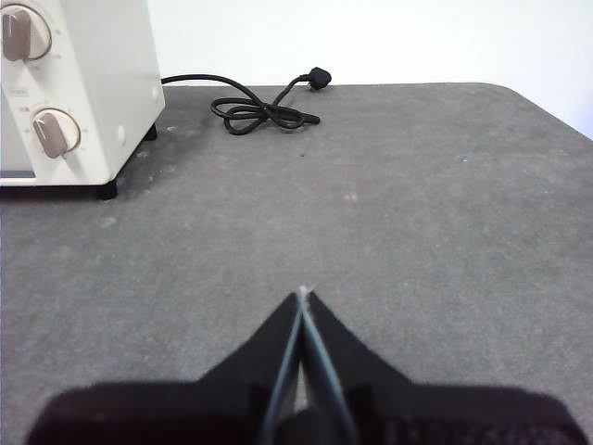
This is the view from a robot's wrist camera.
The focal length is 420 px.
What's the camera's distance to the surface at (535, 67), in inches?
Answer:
About 28.6 in
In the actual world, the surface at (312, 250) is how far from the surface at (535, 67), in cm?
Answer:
About 61.9 cm
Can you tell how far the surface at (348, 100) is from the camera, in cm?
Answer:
About 67.2 cm
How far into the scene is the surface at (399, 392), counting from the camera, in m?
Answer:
About 0.056 m
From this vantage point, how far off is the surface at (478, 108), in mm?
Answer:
About 640 mm
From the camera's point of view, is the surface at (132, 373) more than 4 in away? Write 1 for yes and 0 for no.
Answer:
1
